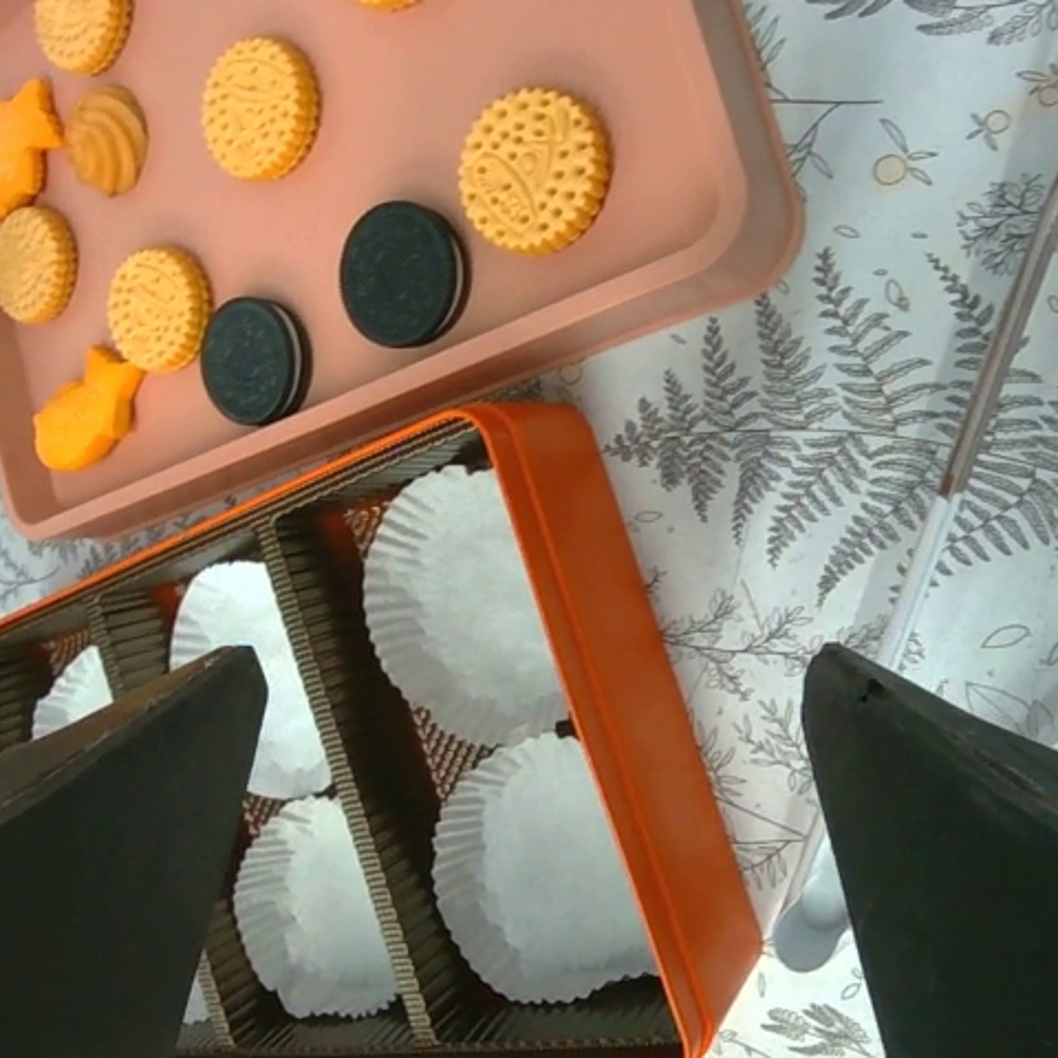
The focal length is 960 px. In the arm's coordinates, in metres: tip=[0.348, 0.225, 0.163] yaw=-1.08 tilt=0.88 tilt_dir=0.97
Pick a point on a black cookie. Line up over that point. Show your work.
Black cookie: at (404, 252)
Where the gripper would land: (794, 542)
Error right in the picture ≈ -0.118 m
Error up in the picture ≈ 0.090 m
Picture right, in the arm's axes = (cos(yaw), sin(yaw)) = (cos(-1.08), sin(-1.08)) = (0.471, -0.882)
Picture up, in the arm's axes = (-sin(yaw), cos(yaw)) = (0.882, 0.471)
Move = error right · picture right + error up · picture up = -0.118 · (0.471, -0.882) + 0.090 · (0.882, 0.471) = (0.024, 0.146) m
Target = tip + move = (0.348, 0.225) + (0.024, 0.146) = (0.372, 0.371) m
Distance to move = √(0.024² + 0.146²) = 0.148 m
Lined up already (within 0.02 m)? 0.148 ≥ 0.02, so no
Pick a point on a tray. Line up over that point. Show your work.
Tray: at (691, 243)
Where the gripper would land: (794, 542)
Error right in the picture ≈ -0.026 m
Error up in the picture ≈ 0.087 m
Picture right, in the arm's axes = (cos(yaw), sin(yaw)) = (cos(-1.08), sin(-1.08)) = (0.471, -0.882)
Picture up, in the arm's axes = (-sin(yaw), cos(yaw)) = (0.882, 0.471)
Move = error right · picture right + error up · picture up = -0.026 · (0.471, -0.882) + 0.087 · (0.882, 0.471) = (0.064, 0.064) m
Target = tip + move = (0.348, 0.225) + (0.064, 0.064) = (0.412, 0.289) m
Distance to move = √(0.064² + 0.064²) = 0.091 m
Lined up already (within 0.02 m)? 0.091 ≥ 0.02, so no
